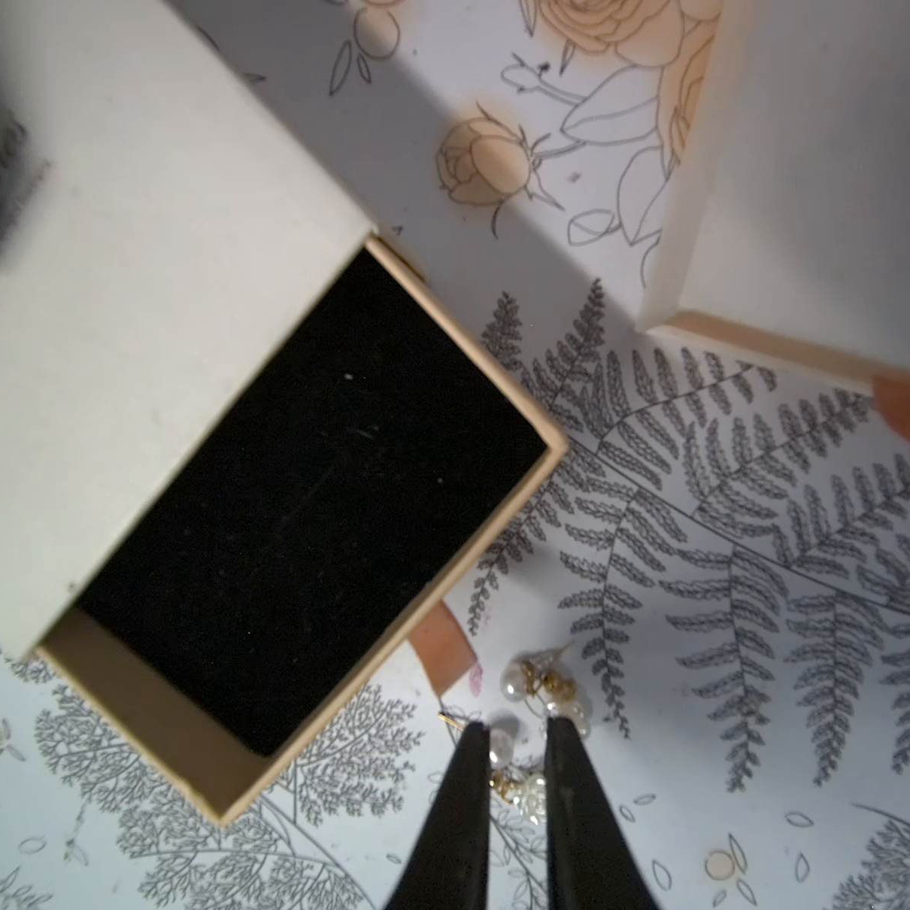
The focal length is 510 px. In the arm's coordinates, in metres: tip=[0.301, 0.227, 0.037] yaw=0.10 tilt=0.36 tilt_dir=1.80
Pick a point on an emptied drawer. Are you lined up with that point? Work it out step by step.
Emptied drawer: pixel (313, 506)
Going straight down, the gripper lands at: (520, 680)
Offset right in the image ≈ -0.039 m
Offset up in the image ≈ 0.042 m
Image right, in the arm's axes = (cos(yaw), sin(yaw)) = (cos(0.10), sin(0.10)) = (0.995, 0.100)
Image up, in the arm's axes = (-sin(yaw), cos(yaw)) = (-0.100, 0.995)
Move = offset right * image right + offset up * image up = -0.039 * (0.995, 0.100) + 0.042 * (-0.100, 0.995) = (-0.043, 0.038) m
Goal = tip + move = (0.301, 0.227) + (-0.043, 0.038) = (0.258, 0.265) m
Length of the move = sqrt((-0.043)^2 + 0.038^2) = 0.057 m
Lined up (within 0.02 m)? 0.057 >= 0.02, so no
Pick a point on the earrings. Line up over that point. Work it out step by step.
Earrings: pixel (544, 684)
Going straight down, the gripper lands at: (520, 680)
Offset right in the image ≈ 0.006 m
Offset up in the image ≈ -0.001 m
Image right, in the arm's axes = (cos(yaw), sin(yaw)) = (cos(0.10), sin(0.10)) = (0.995, 0.100)
Image up, in the arm's axes = (-sin(yaw), cos(yaw)) = (-0.100, 0.995)
Move = offset right * image right + offset up * image up = 0.006 * (0.995, 0.100) + (-0.001) * (-0.100, 0.995) = (0.006, 0.000) m
Goal = tip + move = (0.301, 0.227) + (0.006, 0.000) = (0.307, 0.227) m
Length of the move = sqrt(0.006^2 + 0.000^2) = 0.006 m
Lined up already (within 0.02 m)? 0.006 < 0.02, so yes
